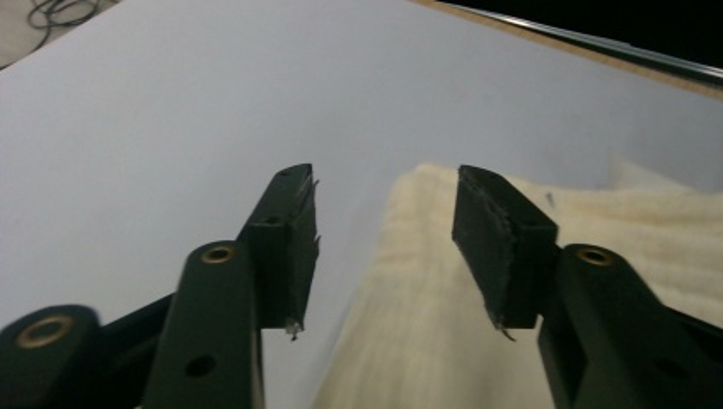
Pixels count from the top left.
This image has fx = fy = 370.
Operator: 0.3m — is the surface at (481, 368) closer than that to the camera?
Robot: Yes
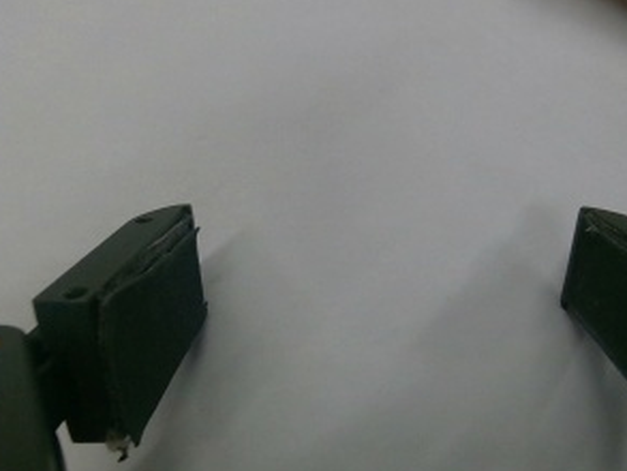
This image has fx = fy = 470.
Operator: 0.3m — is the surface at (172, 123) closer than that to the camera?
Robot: Yes
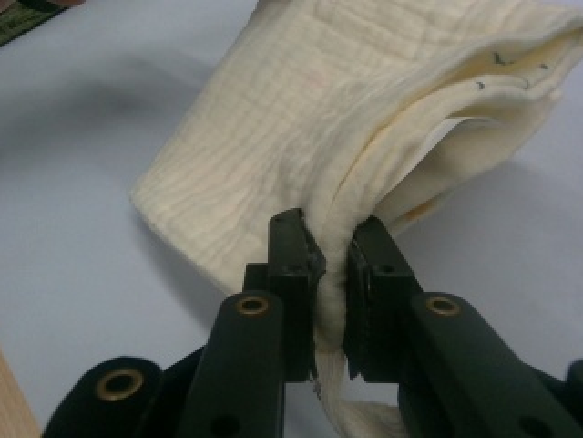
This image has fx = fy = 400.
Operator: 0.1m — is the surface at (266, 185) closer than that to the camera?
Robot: No
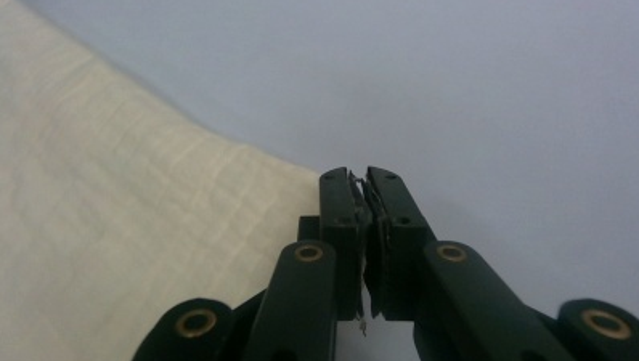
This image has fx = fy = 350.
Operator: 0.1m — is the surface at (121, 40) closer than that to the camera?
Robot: No
